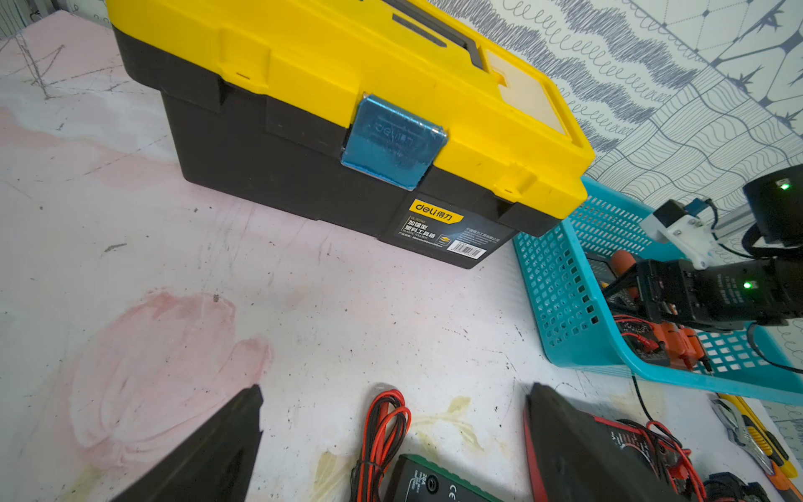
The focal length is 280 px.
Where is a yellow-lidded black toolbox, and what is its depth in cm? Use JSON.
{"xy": [348, 108], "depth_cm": 18.8}
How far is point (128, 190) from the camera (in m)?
0.247
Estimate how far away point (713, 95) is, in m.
0.418
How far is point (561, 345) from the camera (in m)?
0.313
